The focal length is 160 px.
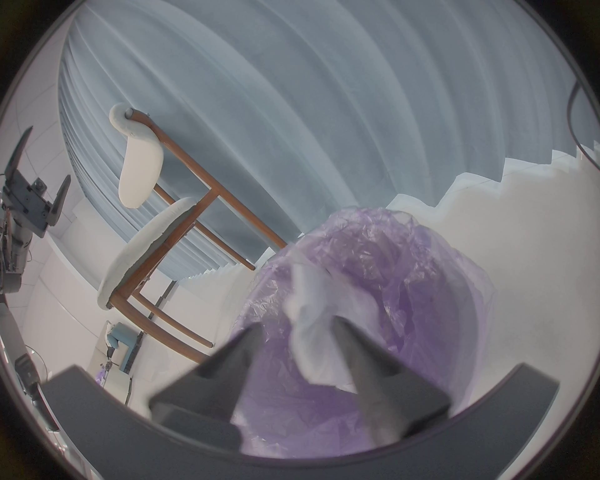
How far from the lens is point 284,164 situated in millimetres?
442

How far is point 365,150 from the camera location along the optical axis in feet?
1.198

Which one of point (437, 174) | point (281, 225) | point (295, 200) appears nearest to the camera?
point (437, 174)

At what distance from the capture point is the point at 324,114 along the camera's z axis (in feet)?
1.020

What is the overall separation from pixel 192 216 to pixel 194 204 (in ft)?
0.133

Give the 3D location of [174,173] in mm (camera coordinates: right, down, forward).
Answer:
(-510, -271, 530)

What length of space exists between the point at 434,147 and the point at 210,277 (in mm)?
1469

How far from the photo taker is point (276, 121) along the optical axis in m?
0.385

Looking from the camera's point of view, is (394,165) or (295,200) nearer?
(394,165)

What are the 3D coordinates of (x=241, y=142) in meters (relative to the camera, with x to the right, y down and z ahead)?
(-0.157, -0.264, 0.386)

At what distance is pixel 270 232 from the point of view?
20.21 inches

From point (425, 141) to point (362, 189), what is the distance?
0.194 m

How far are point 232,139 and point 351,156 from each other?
31.5 centimetres

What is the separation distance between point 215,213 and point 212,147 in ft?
0.956

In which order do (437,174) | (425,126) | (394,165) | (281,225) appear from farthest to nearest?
1. (281,225)
2. (394,165)
3. (437,174)
4. (425,126)

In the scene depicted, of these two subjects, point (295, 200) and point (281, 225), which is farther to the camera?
point (281, 225)

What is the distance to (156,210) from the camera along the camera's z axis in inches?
32.65

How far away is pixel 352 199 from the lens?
0.420m

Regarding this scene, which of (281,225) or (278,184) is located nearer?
(278,184)

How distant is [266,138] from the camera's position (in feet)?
1.324

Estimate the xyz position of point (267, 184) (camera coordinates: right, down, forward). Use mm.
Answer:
(-93, -161, 448)

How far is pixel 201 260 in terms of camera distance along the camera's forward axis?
3.822 feet
